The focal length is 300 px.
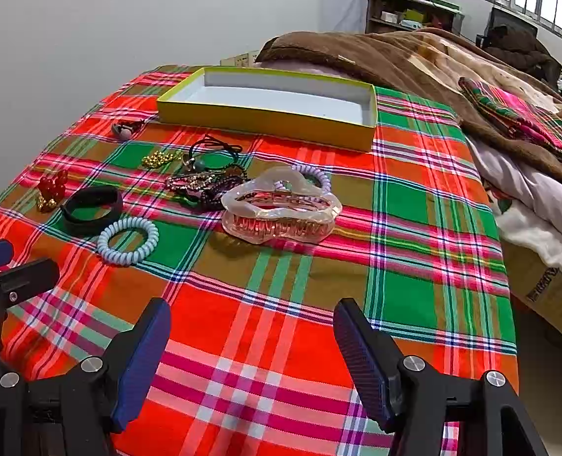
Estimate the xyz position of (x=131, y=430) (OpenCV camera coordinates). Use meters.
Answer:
(-0.084, 0.120, 0.132)

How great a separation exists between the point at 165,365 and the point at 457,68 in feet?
3.509

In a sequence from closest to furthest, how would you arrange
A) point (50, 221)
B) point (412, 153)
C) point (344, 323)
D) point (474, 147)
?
point (344, 323), point (50, 221), point (412, 153), point (474, 147)

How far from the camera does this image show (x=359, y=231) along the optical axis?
0.830 ft

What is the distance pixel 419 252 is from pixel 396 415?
0.195m

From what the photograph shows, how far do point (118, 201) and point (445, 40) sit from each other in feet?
5.688

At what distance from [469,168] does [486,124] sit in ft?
1.203

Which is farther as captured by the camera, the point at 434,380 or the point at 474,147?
the point at 474,147

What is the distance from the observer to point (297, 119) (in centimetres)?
32.4

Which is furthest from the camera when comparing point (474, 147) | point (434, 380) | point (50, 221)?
point (474, 147)

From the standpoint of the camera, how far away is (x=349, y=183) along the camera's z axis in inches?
11.49

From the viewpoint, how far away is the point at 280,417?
0.148m

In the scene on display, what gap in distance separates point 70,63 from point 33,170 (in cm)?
68.8

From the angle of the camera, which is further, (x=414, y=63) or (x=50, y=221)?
(x=414, y=63)

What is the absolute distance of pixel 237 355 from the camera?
174mm

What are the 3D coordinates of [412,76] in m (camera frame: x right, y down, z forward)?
(0.327, -0.364, 0.621)

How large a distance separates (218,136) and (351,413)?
31.6 centimetres

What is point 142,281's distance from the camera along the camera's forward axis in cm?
20.5

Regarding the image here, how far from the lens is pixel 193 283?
0.208m

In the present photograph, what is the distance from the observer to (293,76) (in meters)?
0.429

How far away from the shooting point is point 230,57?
122.8cm

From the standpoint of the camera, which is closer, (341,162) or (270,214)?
(270,214)

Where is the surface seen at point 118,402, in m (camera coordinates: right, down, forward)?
(-0.041, 0.045, 0.060)
